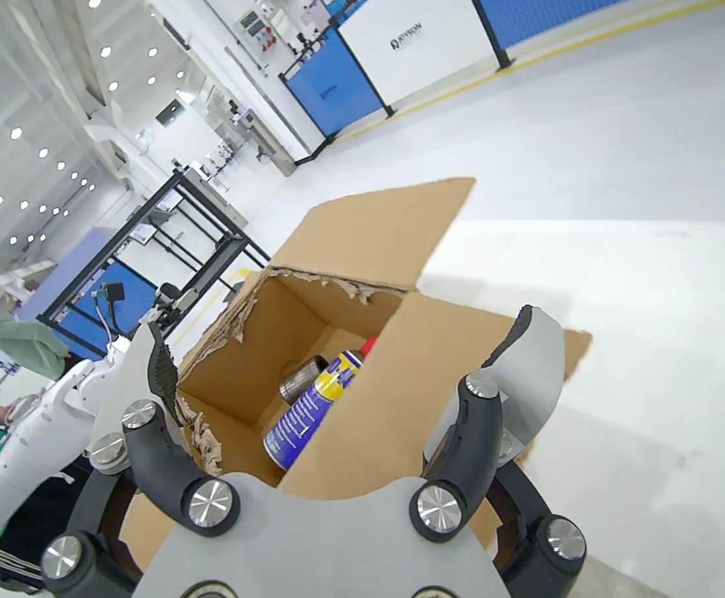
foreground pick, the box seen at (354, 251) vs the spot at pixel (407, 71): the box seen at (354, 251)
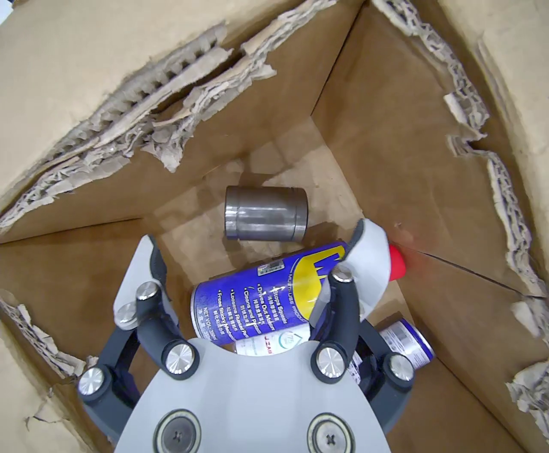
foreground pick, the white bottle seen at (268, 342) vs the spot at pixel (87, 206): the spot at pixel (87, 206)
